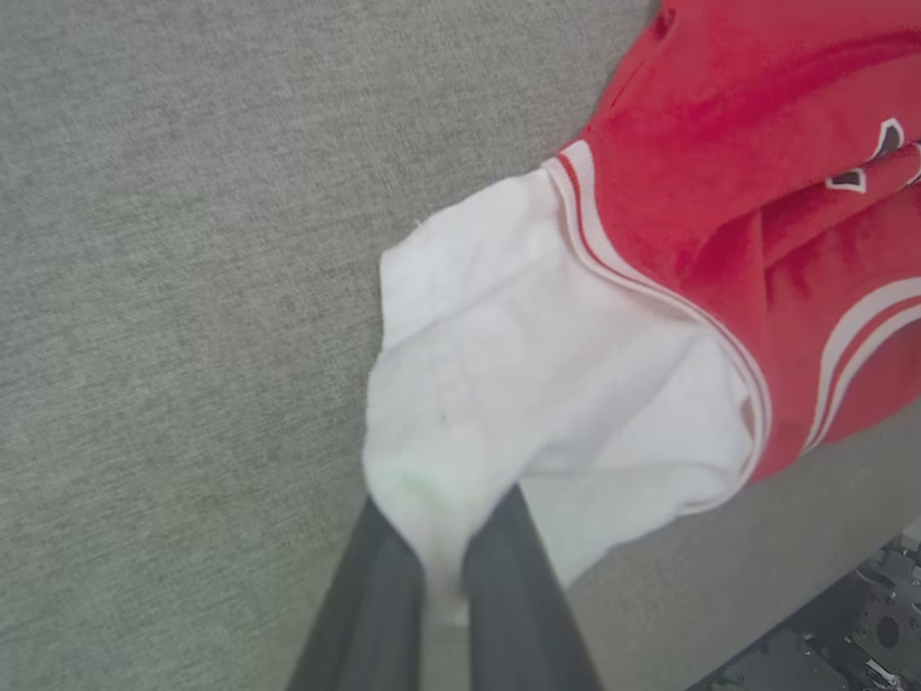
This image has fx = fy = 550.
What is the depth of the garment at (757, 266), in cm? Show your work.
Physical size ≈ 15.7 cm
Endpoints: (649, 25), (834, 438)
Size in the image = sqrt((834 - 649)^2 + (438 - 25)^2) = 453 px
Distance from the camera = focal length * physical size / size in the image = 550 * 15.7 / 453 = 19.1 cm
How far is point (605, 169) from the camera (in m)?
0.168
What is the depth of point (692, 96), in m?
0.179
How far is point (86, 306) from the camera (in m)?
0.133
